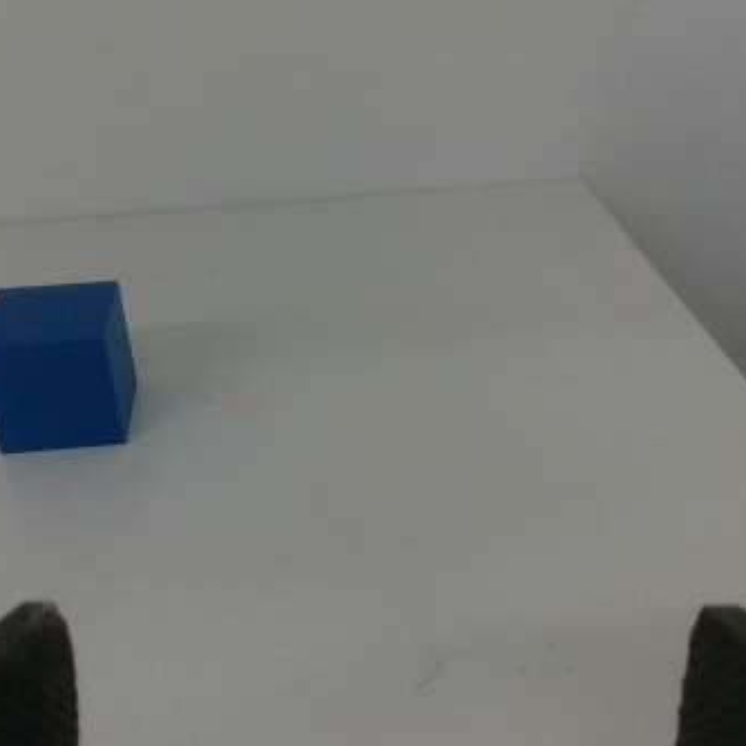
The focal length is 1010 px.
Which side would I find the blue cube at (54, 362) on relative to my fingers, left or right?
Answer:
left
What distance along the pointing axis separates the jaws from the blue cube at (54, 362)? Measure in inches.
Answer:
10.6
